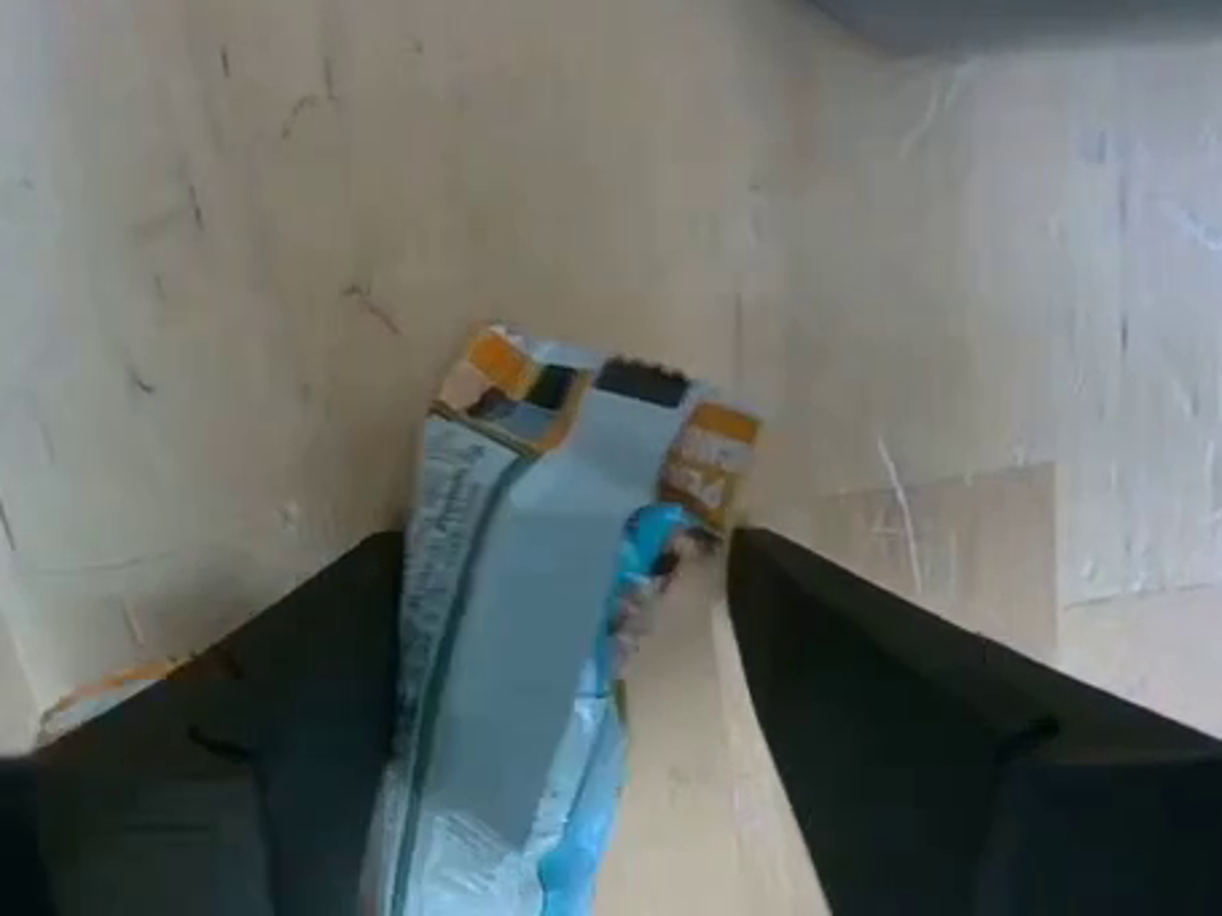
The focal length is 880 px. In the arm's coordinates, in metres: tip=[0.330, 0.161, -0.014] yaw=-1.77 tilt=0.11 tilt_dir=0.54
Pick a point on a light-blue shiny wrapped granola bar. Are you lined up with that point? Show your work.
Light-blue shiny wrapped granola bar: pixel (538, 568)
Spot straight below the gripper: (588, 574)
Gap right in the image ≈ -0.005 m
Gap up in the image ≈ 0.010 m
Image right, in the arm's axes = (cos(yaw), sin(yaw)) = (cos(-1.77), sin(-1.77)) = (-0.198, -0.980)
Image up, in the arm's axes = (-sin(yaw), cos(yaw)) = (0.980, -0.198)
Move = gap right × image right + gap up × image up = -0.005 × (-0.198, -0.980) + 0.010 × (0.980, -0.198) = (0.011, 0.003) m
Goal = tip + move = (0.330, 0.161) + (0.011, 0.003) = (0.341, 0.164) m
Distance to move = √(0.011² + 0.003²) = 0.011 m
Lined up (within 0.02 m)? 0.011 < 0.02, so yes
